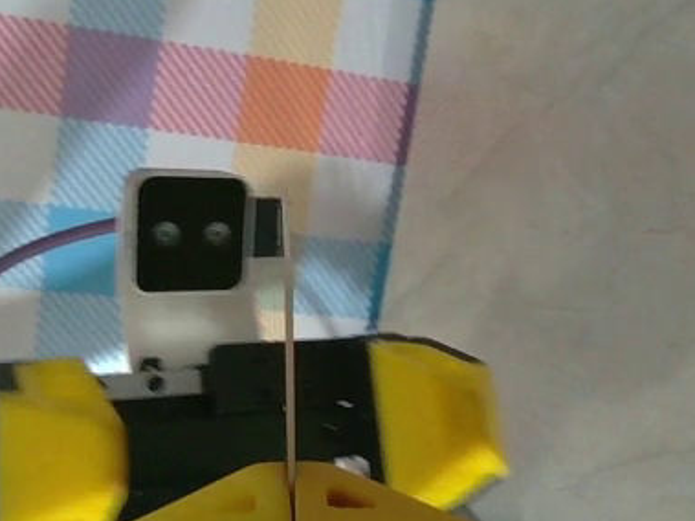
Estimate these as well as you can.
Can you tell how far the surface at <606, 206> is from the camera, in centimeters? It's about 43.4 cm away.
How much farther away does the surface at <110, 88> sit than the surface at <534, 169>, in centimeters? Just about 17.2 cm.
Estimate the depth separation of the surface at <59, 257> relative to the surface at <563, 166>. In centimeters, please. The gap is 21.6 cm.
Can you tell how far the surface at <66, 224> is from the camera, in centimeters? The camera is 69.0 cm from the surface at <66, 224>.
